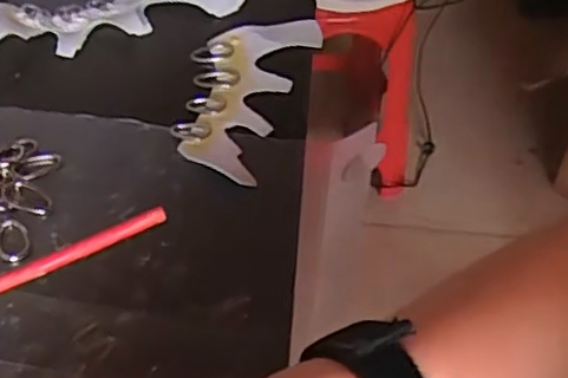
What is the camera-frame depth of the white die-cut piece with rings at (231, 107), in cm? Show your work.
Opposite edges: (314, 19), (237, 184)
Actual size across the line of sight ≈ 13.3 cm
Size in pixels = sqrt((314 - 237)^2 + (184 - 19)^2) = 182 px
Focal length ≈ 720 px
Distance from the camera = focal length * actual size / size in pixels = 720 * 13.3 / 182 = 52.6 cm
